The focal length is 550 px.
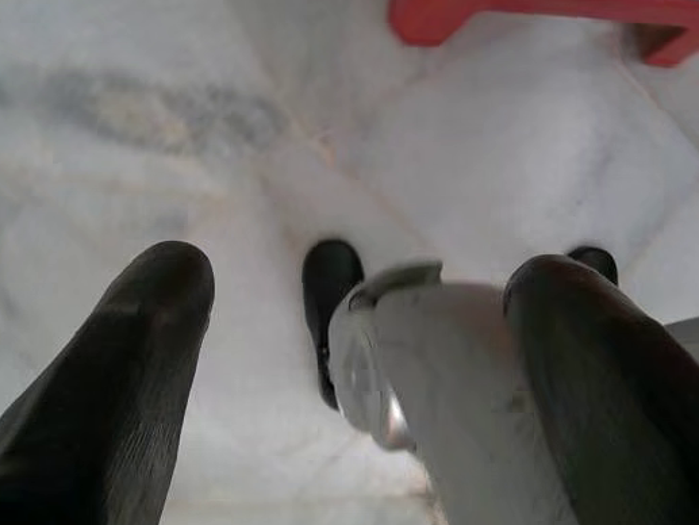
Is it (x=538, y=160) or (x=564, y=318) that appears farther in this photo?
(x=538, y=160)

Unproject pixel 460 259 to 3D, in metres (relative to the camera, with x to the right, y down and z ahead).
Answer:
(0.123, -0.004, 0.622)

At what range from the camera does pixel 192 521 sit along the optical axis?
626mm

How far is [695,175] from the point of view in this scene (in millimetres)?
641

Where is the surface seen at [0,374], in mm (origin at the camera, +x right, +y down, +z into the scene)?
(-394, 126, 594)

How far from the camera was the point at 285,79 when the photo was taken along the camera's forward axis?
579 mm

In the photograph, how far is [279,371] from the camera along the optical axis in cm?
61.5

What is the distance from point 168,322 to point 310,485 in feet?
2.01

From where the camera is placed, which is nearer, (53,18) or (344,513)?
(53,18)

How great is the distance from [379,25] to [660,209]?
0.38m

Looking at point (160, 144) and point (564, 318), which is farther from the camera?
point (160, 144)

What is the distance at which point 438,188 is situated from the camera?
23.97 inches

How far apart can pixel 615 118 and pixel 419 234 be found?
25.5 centimetres

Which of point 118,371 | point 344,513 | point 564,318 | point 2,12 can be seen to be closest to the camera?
point 118,371

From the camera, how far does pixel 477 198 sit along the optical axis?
24.23 inches

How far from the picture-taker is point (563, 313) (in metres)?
0.09

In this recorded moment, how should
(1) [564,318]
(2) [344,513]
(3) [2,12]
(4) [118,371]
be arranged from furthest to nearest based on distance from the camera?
(2) [344,513]
(3) [2,12]
(1) [564,318]
(4) [118,371]

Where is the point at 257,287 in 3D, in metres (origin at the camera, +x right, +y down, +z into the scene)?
(-0.103, 0.027, 0.603)

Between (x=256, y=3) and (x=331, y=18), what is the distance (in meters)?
0.08

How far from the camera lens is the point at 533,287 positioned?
97 millimetres

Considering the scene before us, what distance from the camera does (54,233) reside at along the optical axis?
0.58 metres

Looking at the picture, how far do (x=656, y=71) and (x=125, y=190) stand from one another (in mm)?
600

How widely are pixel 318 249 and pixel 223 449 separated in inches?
10.00
